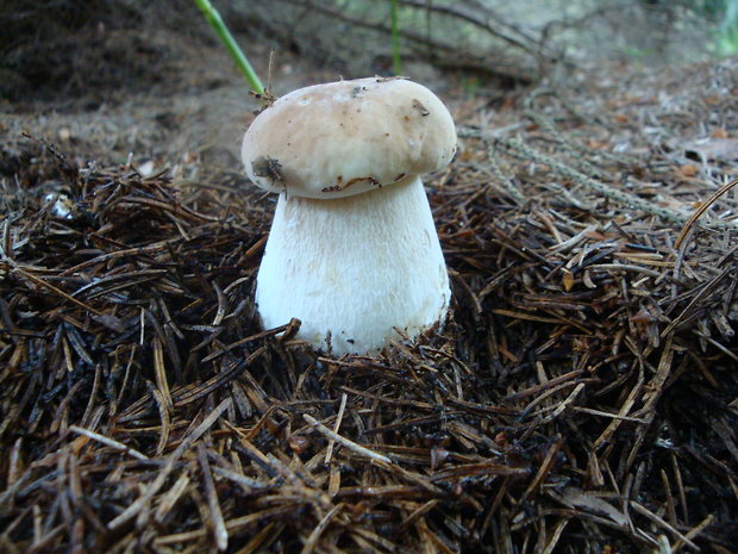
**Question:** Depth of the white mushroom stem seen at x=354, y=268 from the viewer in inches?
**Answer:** 5.1

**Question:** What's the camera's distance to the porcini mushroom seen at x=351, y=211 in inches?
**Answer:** 5.0

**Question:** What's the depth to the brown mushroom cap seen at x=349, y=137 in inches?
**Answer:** 4.4

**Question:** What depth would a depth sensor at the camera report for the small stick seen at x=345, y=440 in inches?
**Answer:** 4.5

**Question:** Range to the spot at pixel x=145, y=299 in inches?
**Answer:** 5.4

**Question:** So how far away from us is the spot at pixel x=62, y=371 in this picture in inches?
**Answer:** 4.8

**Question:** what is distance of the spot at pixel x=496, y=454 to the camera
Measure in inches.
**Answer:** 4.5

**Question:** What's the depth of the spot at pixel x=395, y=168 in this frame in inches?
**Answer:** 4.5

